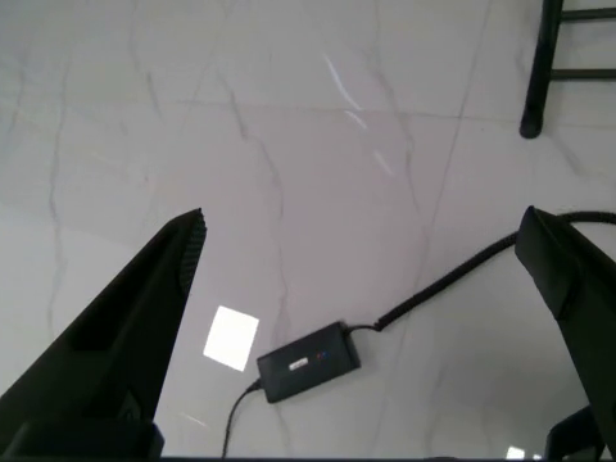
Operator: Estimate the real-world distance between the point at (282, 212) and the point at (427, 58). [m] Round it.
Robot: 0.51 m
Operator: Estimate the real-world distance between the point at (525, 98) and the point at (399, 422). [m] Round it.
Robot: 0.70 m
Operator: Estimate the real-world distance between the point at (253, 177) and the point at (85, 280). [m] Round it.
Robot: 0.60 m
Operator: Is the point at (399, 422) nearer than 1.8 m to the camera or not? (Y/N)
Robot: Y
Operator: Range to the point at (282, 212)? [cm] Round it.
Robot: 103 cm
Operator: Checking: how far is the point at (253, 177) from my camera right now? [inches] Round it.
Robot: 43 in
